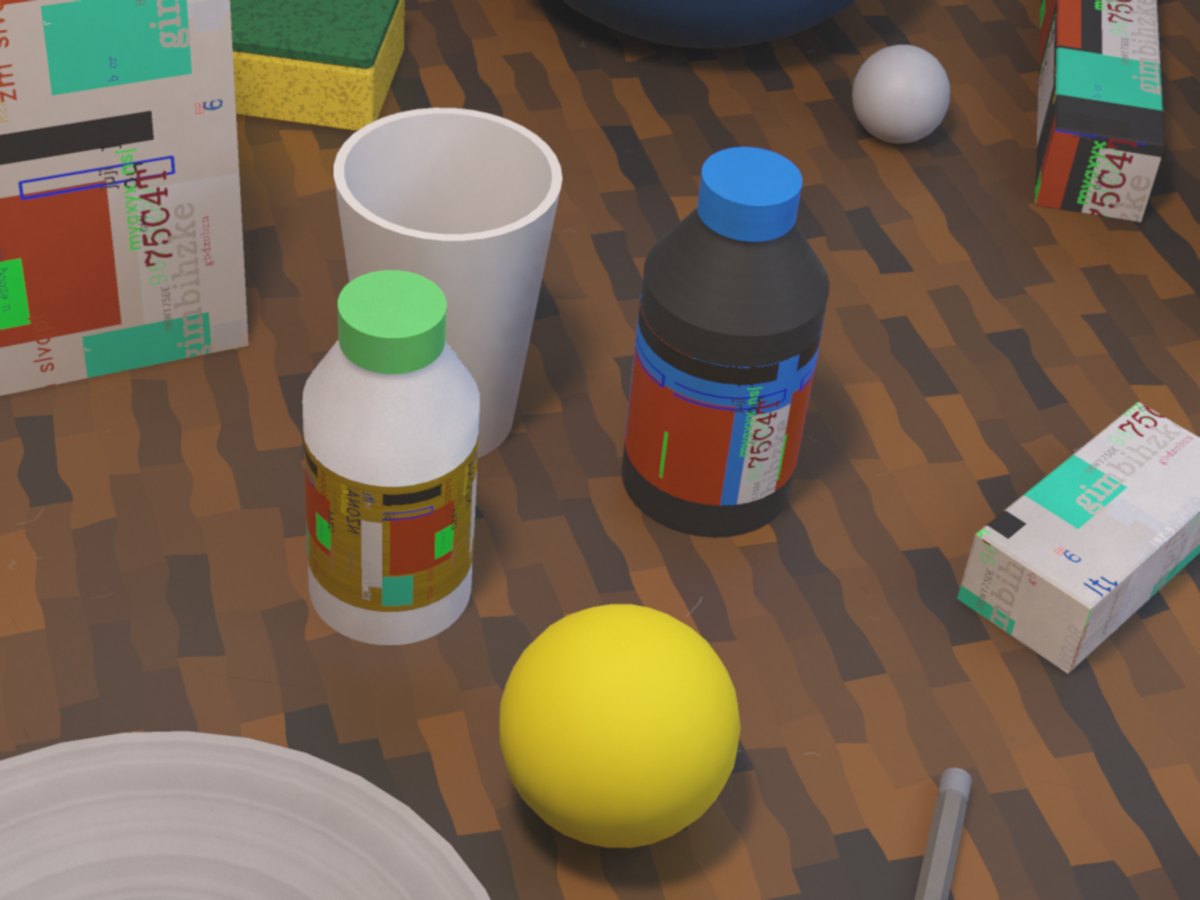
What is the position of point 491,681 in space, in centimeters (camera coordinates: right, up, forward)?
(-3.3, -7.0, 61.9)

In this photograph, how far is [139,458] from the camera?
67.8cm

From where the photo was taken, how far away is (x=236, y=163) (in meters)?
0.670

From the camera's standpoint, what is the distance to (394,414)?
22.44 inches

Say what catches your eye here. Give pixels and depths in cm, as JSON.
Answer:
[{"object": "ball", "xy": [901, 94], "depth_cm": 82.1}, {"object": "cup", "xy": [457, 195], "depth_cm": 67.8}]

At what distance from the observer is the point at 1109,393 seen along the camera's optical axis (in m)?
0.740

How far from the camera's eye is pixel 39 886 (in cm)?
54.5

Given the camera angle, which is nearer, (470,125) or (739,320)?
(739,320)

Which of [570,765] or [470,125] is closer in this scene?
[570,765]

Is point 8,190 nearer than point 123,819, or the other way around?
point 123,819

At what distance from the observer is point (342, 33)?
31.96 inches

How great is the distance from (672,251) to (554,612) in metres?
0.119

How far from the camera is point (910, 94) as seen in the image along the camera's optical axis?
0.820m

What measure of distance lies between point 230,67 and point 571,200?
191mm

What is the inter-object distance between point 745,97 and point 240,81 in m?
0.211

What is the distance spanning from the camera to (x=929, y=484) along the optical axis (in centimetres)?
69.8

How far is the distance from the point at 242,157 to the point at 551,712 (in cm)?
35.0

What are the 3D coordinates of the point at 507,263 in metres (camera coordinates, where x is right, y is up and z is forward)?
(-0.028, 0.057, 0.626)
